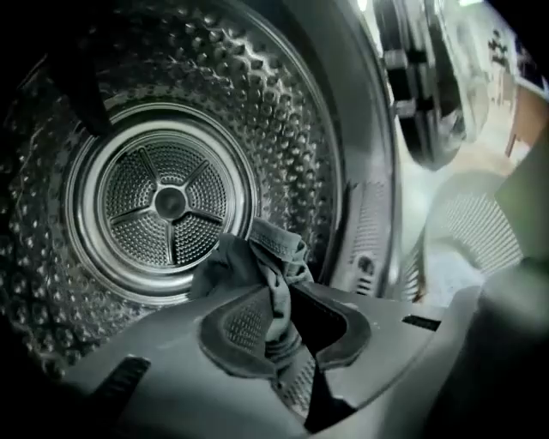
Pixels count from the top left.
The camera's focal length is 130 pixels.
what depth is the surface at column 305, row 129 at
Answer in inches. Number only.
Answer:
10.0
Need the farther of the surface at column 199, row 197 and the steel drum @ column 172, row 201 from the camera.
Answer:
surface at column 199, row 197
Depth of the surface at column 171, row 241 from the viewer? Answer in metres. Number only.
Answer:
0.314
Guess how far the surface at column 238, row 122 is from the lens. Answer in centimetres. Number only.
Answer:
32.2
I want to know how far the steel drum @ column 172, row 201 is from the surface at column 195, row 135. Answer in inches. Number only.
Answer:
8.2
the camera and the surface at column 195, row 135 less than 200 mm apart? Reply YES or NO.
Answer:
NO
